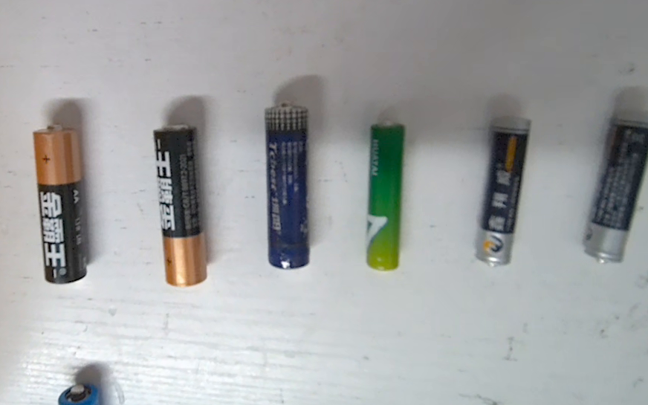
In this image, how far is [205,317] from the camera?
17.1cm

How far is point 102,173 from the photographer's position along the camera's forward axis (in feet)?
0.518

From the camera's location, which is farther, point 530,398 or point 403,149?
point 530,398

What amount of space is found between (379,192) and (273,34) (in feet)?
0.183

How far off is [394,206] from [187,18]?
0.276 feet

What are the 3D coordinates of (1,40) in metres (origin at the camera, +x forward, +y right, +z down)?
(0.145, -0.106, -0.050)

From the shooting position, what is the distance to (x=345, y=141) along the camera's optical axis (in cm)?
16.3

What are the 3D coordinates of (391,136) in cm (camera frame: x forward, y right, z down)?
(15.6, 1.9, -1.9)

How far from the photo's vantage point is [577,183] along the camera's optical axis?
0.173 metres

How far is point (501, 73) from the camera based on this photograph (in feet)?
0.537

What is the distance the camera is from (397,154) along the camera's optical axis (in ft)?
0.517

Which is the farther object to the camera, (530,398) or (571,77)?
(530,398)

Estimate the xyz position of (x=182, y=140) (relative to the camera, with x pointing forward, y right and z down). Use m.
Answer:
(0.147, -0.044, -0.018)

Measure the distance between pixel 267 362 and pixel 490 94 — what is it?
109 mm

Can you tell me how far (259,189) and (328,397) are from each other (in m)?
0.073

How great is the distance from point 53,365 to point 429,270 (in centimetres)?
13.7

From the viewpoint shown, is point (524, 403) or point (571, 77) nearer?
point (571, 77)

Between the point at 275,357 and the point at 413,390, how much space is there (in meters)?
0.048

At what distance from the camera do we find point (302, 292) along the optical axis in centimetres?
17.3

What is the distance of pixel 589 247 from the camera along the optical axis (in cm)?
17.4

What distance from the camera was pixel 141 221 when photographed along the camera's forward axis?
16.3cm
